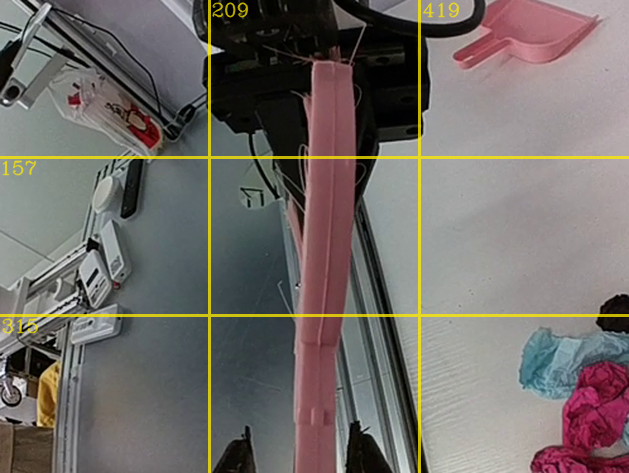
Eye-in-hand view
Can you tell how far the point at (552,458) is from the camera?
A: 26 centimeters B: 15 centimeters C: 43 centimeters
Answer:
A
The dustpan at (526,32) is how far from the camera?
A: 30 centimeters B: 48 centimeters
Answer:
B
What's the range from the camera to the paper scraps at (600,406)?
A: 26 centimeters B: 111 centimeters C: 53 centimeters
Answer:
A
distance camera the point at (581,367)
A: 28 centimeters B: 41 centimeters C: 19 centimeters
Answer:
A
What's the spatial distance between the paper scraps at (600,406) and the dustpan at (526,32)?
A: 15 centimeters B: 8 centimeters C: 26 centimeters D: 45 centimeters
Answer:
D
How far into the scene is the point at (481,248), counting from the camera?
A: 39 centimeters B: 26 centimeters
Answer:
A
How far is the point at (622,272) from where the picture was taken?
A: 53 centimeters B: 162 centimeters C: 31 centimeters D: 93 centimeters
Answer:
C
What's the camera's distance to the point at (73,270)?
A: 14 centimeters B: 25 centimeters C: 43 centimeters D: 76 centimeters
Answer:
D
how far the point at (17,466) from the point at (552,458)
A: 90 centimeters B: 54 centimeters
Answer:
A
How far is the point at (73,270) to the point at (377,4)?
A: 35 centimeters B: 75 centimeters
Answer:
B
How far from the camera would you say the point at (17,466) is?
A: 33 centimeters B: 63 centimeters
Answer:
B
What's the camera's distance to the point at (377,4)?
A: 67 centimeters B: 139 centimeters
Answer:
A
